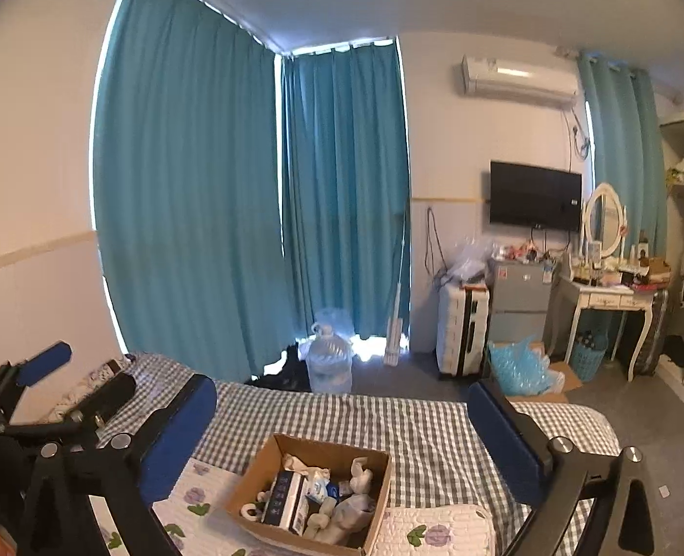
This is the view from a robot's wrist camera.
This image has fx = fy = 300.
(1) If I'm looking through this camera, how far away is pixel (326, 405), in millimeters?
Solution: 679
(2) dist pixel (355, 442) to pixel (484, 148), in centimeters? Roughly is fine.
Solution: 198
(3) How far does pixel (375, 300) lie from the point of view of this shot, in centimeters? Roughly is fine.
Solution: 232
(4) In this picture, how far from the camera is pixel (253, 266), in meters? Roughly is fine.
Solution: 1.85
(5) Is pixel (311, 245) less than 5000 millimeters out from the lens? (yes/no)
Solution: yes
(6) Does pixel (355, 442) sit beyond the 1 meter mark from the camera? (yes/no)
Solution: no
